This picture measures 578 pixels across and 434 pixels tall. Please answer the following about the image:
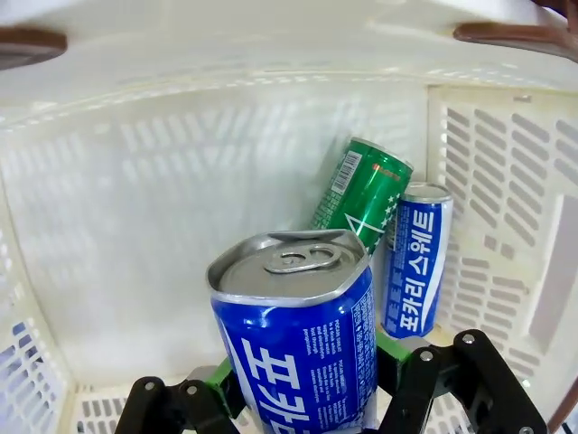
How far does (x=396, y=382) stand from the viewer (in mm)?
103

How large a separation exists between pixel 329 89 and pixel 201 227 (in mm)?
136

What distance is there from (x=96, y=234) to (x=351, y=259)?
19.7 cm

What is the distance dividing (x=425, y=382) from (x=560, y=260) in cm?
14.4

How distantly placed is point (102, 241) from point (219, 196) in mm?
95

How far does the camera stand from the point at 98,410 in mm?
226

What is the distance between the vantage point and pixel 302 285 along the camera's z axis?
0.292 ft

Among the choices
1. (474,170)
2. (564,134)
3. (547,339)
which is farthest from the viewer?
(474,170)

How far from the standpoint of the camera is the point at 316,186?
0.802 ft

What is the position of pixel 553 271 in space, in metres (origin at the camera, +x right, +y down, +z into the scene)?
(0.163, 0.024, 0.160)

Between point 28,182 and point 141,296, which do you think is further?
point 141,296

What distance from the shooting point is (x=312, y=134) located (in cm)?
22.8

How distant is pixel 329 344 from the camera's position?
3.42 inches

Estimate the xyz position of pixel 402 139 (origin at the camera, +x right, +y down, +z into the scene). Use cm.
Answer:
(8.8, -7.7, 25.0)

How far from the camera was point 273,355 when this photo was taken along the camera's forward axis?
0.288 ft

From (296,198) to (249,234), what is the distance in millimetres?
45

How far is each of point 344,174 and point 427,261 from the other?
0.095m

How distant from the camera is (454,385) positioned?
98 millimetres

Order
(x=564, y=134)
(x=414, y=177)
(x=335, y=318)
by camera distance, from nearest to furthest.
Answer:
1. (x=335, y=318)
2. (x=564, y=134)
3. (x=414, y=177)

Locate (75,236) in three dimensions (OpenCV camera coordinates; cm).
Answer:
(-16.2, 0.2, 20.4)

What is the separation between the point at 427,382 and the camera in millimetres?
86

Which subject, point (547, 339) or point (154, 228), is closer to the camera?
point (547, 339)

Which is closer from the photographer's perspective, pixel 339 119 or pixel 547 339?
pixel 547 339
